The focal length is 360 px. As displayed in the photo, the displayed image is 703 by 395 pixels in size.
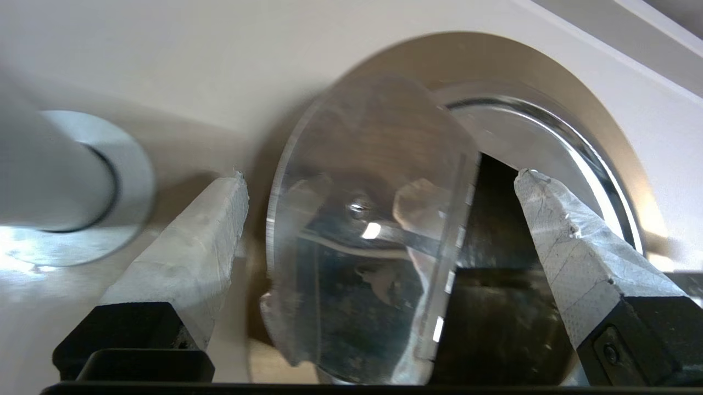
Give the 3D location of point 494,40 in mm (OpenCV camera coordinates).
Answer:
(89, -102, 221)

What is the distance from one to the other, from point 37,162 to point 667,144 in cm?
39.3

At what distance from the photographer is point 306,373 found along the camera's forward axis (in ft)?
0.507

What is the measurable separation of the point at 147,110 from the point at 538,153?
22.0 centimetres

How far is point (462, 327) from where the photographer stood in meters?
0.190

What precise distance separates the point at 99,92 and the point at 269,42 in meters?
0.076

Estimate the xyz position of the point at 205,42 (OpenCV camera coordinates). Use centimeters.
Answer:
(-6.6, -7.2, 15.9)

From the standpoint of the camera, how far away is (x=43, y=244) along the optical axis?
12.6 cm

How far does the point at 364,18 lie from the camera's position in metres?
0.194

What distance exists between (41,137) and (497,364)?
217 millimetres

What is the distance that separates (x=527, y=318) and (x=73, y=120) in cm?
24.0

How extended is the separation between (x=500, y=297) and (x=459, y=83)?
125 mm

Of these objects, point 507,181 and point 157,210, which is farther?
point 507,181

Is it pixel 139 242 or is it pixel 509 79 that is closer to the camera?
pixel 139 242

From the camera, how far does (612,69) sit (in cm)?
27.4

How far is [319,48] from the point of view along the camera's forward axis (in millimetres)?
181

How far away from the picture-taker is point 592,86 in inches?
10.36

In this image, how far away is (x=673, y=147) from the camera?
29.1 cm

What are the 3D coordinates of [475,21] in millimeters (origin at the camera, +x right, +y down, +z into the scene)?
(79, -116, 226)

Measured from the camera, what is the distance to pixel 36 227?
114mm
